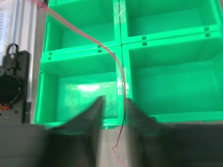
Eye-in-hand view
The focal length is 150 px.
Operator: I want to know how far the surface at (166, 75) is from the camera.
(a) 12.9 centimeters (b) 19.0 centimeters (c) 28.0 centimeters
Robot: (c) 28.0 centimeters
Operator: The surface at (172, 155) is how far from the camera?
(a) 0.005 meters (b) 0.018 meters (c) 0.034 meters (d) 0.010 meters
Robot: (c) 0.034 meters
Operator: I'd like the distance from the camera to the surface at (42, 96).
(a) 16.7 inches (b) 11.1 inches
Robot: (b) 11.1 inches
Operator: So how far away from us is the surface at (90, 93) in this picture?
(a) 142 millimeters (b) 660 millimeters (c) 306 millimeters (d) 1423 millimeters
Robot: (c) 306 millimeters
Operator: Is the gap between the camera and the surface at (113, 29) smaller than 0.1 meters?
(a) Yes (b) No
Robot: (b) No
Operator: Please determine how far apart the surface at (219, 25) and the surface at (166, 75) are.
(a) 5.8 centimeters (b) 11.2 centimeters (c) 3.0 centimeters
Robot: (b) 11.2 centimeters
